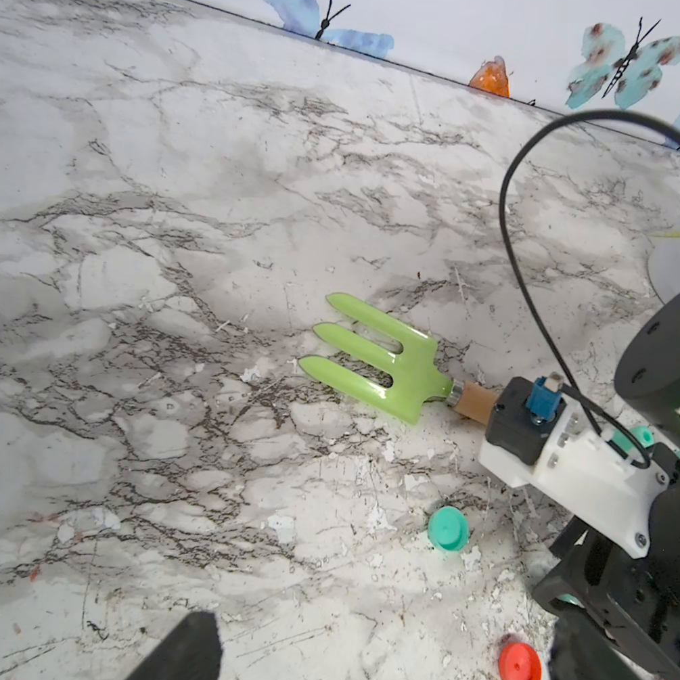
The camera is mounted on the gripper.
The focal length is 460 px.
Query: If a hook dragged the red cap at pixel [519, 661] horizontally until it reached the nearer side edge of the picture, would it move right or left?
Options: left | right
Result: right
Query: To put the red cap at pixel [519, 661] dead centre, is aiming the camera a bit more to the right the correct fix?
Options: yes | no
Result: yes
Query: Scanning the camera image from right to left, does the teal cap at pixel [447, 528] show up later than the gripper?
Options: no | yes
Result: no
